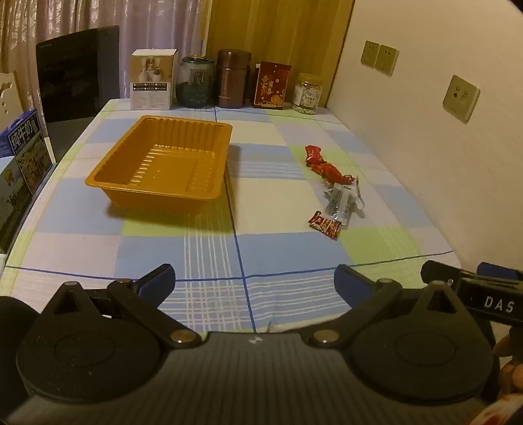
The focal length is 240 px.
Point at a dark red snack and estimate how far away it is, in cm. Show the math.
Position in the image: (327, 226)
Opposite edges: (312, 217), (339, 232)
Apparent span = √((339 − 312)² + (232 − 217)²) = 31 px
True span ≈ 5.3 cm
Distance from the camera = focal length × true span ÷ apparent span = 240 × 5.3 ÷ 31 = 41.0 cm
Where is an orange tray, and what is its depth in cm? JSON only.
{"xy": [167, 164], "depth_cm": 47.7}
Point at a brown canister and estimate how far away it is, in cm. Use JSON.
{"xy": [233, 64], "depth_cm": 66.6}
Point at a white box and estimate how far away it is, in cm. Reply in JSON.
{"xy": [151, 67], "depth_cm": 58.1}
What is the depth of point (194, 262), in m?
0.320
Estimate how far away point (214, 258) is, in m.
0.330
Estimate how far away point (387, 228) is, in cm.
43.2
